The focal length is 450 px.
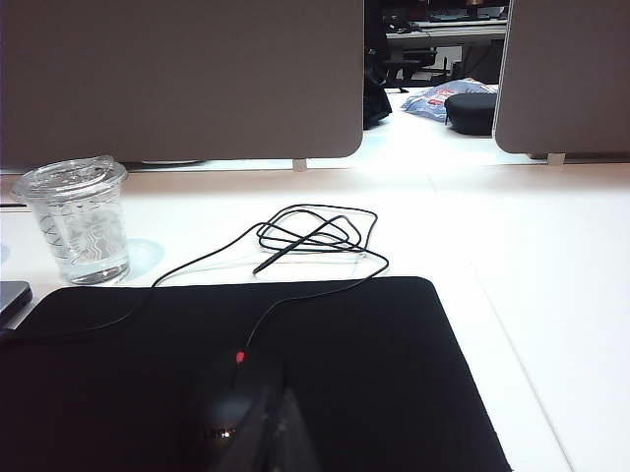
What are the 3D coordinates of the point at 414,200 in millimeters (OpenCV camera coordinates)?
(132, -48, 627)

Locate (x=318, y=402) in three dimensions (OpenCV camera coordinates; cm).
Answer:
(-0.1, 11.2, 29.9)

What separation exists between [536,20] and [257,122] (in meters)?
0.429

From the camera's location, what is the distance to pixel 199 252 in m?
0.507

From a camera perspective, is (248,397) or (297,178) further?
(297,178)

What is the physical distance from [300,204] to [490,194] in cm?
27.0

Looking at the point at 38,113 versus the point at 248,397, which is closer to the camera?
the point at 248,397

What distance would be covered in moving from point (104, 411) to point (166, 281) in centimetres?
16.9

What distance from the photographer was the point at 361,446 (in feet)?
0.878

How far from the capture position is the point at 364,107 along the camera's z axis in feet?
3.204

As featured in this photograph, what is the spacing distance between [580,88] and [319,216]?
0.450m

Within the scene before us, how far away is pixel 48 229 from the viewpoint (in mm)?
405

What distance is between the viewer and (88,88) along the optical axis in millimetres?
683

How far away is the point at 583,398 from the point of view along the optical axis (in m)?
0.301

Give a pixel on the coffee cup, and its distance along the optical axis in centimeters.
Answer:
(80, 221), 40.6 centimeters

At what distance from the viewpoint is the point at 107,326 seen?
0.381m

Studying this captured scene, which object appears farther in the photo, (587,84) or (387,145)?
(387,145)

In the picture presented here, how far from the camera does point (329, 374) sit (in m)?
0.322
